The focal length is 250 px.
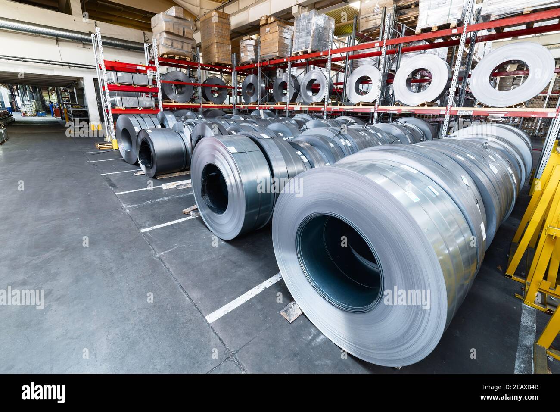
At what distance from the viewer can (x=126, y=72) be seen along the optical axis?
32.5ft

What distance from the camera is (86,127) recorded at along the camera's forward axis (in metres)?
13.8

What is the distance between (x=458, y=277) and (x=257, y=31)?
51.8 feet

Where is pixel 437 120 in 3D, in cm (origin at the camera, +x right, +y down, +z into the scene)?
(684, -373, 1090)

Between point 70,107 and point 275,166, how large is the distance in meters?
19.3

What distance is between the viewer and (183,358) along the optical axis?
5.19ft

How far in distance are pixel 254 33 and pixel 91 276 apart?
15554 millimetres

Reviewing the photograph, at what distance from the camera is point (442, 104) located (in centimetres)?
859

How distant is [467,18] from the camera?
16.2ft

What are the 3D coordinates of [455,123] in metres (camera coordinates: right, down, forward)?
(5.14, -2.41, 7.30)

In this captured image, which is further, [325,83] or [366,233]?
[325,83]

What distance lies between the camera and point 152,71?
899cm

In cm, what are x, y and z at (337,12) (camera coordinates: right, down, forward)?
(250, -834, 1077)

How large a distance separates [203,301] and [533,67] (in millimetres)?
6634

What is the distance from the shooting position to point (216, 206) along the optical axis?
132 inches

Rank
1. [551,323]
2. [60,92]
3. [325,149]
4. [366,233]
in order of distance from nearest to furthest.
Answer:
[366,233] → [551,323] → [325,149] → [60,92]

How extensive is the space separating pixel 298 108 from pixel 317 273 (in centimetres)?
800

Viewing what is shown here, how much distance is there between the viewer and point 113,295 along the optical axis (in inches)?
82.7

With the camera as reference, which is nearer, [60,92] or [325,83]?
[325,83]

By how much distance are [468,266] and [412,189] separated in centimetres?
53

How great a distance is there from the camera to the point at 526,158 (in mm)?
4324

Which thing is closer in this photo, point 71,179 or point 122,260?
point 122,260

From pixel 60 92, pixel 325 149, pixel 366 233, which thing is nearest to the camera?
pixel 366 233
